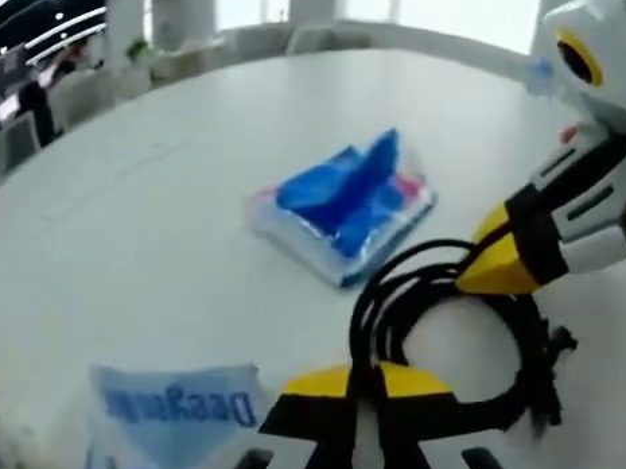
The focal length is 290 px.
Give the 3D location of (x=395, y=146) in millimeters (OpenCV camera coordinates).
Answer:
(68, -76, 230)

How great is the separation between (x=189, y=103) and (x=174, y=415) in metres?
0.599

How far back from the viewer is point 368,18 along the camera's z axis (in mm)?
1929

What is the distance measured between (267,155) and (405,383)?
26.7 centimetres

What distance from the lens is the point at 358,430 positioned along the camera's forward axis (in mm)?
105

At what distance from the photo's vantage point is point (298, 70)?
0.720 meters

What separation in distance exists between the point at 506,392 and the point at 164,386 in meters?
0.161

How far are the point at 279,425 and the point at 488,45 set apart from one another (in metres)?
2.299

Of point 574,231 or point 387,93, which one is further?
point 387,93

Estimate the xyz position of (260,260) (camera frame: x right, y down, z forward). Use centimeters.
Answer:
(-3.5, 1.7, 18.6)

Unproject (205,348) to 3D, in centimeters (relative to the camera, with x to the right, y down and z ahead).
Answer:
(-6.1, 6.0, 13.9)

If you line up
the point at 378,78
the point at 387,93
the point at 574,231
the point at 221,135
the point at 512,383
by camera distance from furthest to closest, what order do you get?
the point at 378,78, the point at 387,93, the point at 221,135, the point at 512,383, the point at 574,231

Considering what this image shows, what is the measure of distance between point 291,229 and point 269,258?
0.026 m

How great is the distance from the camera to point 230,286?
0.562 ft

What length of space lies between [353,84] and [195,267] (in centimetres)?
55.2

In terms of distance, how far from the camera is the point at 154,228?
217 mm

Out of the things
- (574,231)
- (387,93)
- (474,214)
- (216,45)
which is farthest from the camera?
(216,45)

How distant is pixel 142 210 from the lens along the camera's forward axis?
0.780ft

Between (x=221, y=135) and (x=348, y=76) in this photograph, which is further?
(x=348, y=76)

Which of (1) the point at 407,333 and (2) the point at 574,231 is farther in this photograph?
(1) the point at 407,333

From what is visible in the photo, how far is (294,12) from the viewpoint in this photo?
2319 millimetres

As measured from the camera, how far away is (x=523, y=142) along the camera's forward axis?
1.173 ft

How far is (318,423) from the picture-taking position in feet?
0.214
